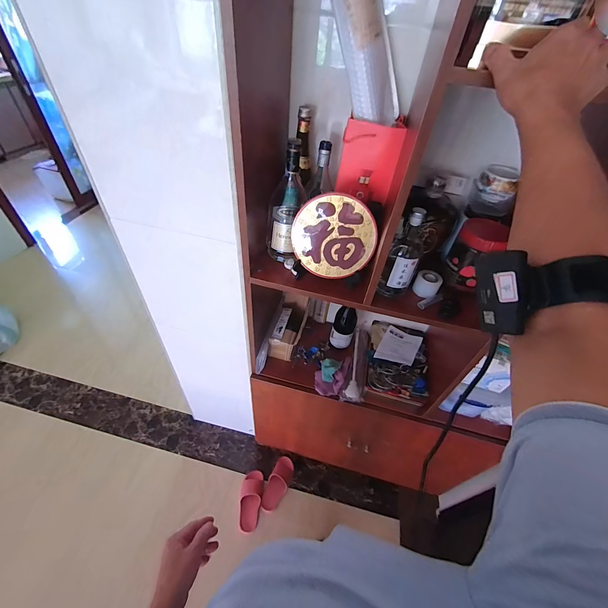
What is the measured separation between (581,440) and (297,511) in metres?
1.365

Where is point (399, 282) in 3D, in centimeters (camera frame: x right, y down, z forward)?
(21.8, -5.0, 65.7)

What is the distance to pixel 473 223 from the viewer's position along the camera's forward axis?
0.633 meters

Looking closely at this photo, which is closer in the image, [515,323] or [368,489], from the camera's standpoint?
[515,323]

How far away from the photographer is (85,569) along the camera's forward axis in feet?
4.038

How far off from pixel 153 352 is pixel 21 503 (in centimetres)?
85.5

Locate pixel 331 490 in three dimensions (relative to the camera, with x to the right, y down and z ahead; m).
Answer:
(0.131, 0.875, 1.351)

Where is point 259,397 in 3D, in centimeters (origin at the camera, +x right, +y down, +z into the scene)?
(-17.0, 35.6, 109.6)

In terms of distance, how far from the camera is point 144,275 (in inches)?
51.88

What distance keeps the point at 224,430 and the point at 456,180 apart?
58.79 inches

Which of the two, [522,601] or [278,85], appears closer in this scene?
[522,601]

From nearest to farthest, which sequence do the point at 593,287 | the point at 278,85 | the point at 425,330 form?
the point at 593,287 → the point at 278,85 → the point at 425,330

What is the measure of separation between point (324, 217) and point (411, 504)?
1359 mm

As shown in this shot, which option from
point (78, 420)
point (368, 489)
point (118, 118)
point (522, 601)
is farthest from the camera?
point (78, 420)

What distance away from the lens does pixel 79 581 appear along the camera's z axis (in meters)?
1.204

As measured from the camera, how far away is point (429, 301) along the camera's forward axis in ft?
2.196

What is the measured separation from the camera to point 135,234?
3.940 ft

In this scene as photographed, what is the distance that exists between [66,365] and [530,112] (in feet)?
7.462

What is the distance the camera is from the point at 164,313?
57.51 inches

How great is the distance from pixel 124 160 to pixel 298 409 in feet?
3.383

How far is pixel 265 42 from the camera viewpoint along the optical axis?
0.513 metres

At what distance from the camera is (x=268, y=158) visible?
2.161ft

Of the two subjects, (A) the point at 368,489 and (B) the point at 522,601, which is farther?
(A) the point at 368,489
